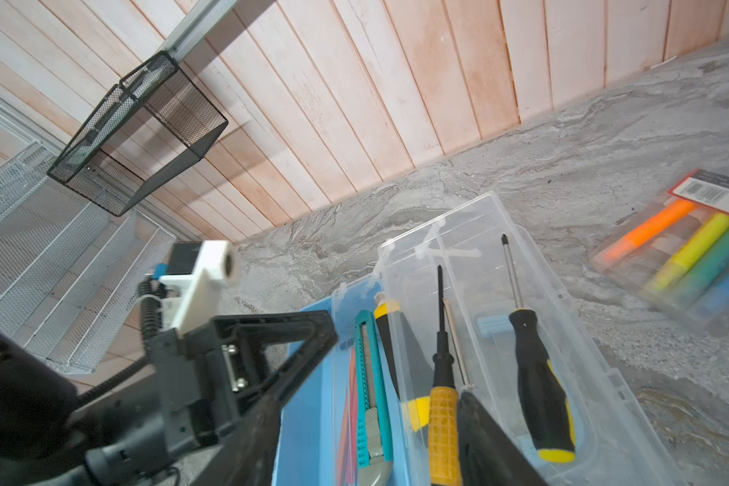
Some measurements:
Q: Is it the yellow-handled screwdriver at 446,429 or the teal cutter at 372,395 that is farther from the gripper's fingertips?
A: the teal cutter
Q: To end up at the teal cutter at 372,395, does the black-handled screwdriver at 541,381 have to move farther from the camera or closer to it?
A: farther
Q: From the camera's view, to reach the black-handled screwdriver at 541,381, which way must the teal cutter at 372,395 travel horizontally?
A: right
